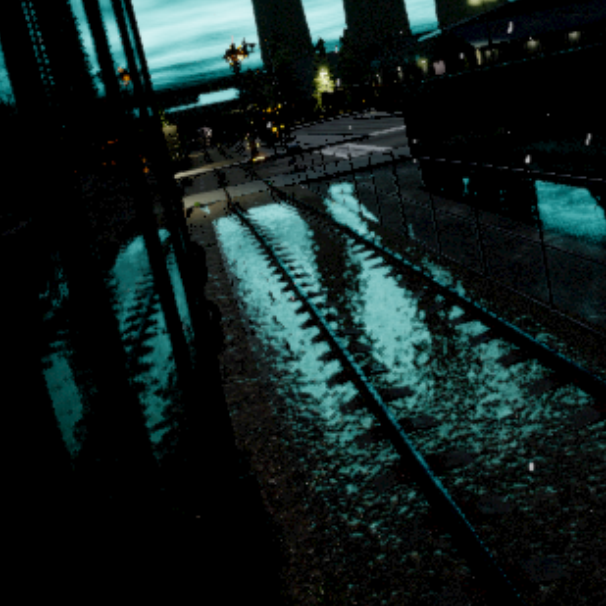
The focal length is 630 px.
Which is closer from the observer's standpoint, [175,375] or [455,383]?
[175,375]

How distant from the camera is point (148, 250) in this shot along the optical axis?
2.47 m

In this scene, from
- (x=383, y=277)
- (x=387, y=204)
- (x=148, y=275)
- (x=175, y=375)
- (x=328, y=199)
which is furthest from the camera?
(x=328, y=199)

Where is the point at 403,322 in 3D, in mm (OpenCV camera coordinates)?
(1536, 280, 9755)

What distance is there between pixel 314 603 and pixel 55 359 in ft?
15.3

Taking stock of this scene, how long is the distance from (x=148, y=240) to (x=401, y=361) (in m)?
6.39

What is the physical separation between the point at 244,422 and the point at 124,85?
554 centimetres

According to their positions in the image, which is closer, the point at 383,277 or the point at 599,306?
the point at 599,306

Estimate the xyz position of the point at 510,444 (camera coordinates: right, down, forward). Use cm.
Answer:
(199, 132, 624)

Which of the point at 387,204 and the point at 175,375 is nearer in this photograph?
the point at 175,375

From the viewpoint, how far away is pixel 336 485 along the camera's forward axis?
639 centimetres

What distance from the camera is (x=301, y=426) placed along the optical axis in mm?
7639

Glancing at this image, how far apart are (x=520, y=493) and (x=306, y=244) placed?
11.3 meters

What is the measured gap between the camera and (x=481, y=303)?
9.75 m

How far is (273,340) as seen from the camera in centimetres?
1043

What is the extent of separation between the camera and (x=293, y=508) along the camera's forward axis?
20.5 feet

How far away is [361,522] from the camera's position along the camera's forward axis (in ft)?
19.0

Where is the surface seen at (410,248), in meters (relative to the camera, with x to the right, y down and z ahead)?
(2.41, -1.23, 13.94)

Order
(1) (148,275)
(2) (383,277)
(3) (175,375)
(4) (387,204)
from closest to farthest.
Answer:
(1) (148,275)
(3) (175,375)
(2) (383,277)
(4) (387,204)

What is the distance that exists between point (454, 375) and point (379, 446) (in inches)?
63.9

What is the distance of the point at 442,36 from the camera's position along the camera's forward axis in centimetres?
6378

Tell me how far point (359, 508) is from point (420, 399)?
6.07 ft

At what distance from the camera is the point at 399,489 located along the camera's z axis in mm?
5971
